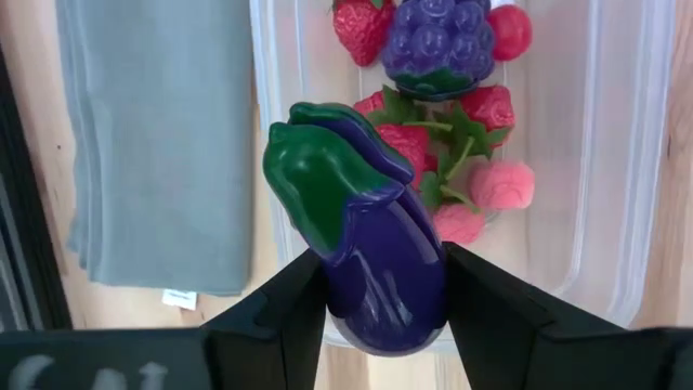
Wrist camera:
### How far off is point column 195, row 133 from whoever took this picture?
approximately 20.8 cm

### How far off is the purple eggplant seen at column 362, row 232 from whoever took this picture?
approximately 8.1 cm

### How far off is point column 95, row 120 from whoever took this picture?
approximately 21.0 cm

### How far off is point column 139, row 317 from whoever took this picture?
approximately 25.4 cm

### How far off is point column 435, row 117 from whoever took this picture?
approximately 16.5 cm

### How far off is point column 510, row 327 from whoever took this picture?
approximately 6.6 cm

